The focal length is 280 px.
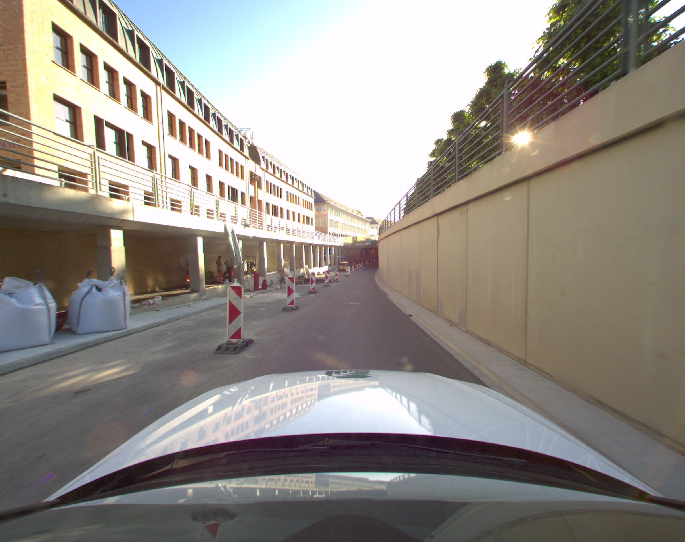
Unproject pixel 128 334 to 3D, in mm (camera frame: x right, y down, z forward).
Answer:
(-5116, 1477, 6640)

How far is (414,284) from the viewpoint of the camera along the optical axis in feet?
35.2

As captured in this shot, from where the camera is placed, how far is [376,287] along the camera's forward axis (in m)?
19.8

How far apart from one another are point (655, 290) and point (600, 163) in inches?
50.8

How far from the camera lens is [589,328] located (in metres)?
2.85

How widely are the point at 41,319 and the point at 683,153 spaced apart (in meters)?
8.84

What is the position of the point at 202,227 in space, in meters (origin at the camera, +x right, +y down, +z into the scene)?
(-5.69, -1.76, 11.21)

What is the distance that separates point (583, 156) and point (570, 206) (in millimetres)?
520

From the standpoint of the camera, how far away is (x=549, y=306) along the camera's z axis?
11.2 ft

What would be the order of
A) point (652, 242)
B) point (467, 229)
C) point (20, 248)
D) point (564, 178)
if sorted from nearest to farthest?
1. point (652, 242)
2. point (564, 178)
3. point (467, 229)
4. point (20, 248)

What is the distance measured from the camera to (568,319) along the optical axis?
10.3 ft

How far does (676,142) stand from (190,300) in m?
12.7

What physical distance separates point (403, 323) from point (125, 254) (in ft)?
26.6

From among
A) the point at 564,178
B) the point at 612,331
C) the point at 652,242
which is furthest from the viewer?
the point at 564,178

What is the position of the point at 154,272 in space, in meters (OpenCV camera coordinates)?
(-9.98, 0.07, 14.68)

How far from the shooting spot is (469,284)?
570cm

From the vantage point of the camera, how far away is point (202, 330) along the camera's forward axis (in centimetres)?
662

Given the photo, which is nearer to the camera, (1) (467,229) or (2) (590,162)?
(2) (590,162)

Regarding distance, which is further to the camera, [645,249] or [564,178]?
[564,178]

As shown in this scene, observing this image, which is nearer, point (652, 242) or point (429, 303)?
point (652, 242)

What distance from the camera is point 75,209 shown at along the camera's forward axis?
19.9 feet

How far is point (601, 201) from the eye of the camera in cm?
267

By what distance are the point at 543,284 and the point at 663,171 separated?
167 cm
